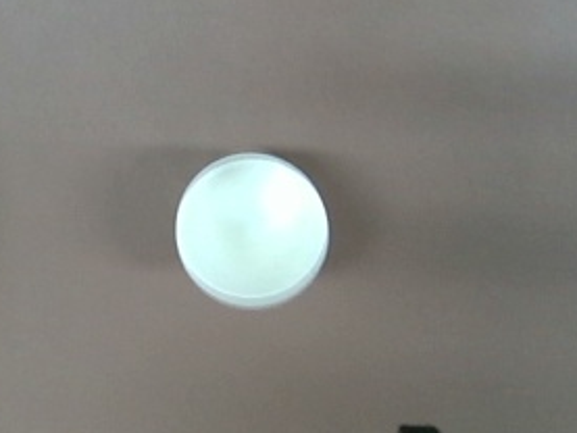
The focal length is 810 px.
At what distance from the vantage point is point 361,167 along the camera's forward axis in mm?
490

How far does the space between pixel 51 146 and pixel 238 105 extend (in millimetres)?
116

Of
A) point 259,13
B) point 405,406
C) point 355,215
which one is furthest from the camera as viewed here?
point 405,406

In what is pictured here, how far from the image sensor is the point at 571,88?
48.6 centimetres

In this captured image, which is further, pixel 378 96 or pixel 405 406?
pixel 405 406

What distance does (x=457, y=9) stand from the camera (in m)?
0.471

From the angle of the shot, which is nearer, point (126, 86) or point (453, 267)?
point (126, 86)

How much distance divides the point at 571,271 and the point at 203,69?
0.841ft

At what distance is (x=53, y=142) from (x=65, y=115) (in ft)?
0.060

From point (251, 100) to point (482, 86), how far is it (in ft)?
0.446

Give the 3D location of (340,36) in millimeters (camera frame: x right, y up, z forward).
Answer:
(30, 105, 470)

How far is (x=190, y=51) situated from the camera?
46.6 cm

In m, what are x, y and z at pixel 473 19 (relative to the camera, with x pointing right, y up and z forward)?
(0.106, 0.114, 0.473)

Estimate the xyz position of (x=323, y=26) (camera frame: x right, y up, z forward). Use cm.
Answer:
(2.0, 11.1, 46.8)

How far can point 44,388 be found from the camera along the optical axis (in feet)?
1.683

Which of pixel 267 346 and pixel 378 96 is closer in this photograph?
pixel 378 96

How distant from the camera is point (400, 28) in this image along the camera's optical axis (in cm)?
47.1

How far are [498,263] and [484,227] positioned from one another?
25 millimetres

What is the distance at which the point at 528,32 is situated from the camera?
476mm

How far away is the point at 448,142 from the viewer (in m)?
0.490

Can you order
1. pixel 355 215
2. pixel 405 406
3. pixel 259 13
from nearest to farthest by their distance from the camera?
pixel 259 13 → pixel 355 215 → pixel 405 406

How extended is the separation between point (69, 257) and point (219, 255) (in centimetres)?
12.9

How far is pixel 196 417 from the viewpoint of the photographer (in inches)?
20.62
